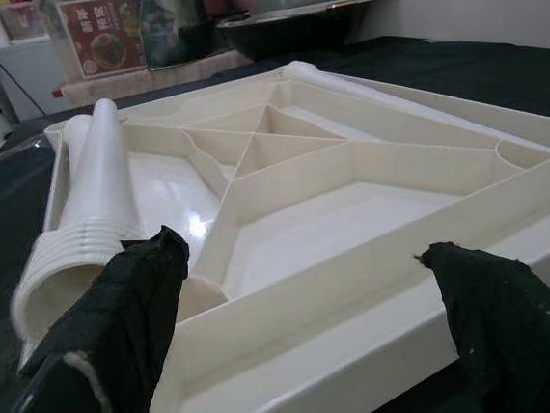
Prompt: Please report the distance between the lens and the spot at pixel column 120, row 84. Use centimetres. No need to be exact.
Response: 110 cm

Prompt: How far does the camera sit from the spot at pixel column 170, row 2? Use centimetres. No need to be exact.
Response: 107 cm

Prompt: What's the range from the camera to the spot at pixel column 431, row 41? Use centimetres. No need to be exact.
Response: 81 cm

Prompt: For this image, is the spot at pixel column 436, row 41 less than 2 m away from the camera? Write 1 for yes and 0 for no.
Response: 1

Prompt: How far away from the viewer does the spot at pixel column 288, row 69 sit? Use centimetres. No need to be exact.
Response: 52 cm

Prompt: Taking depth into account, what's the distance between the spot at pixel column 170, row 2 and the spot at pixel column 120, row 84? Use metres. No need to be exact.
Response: 0.26 m

